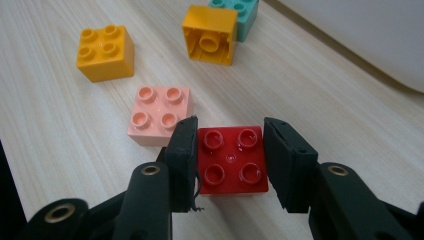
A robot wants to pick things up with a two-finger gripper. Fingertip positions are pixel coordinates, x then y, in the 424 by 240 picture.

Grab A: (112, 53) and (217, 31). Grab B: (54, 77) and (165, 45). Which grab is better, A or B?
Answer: B

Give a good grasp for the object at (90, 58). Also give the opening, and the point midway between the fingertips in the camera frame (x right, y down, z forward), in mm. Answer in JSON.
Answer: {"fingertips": [[74, 64], [147, 51]], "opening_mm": 54, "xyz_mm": [-73, -46, 158]}

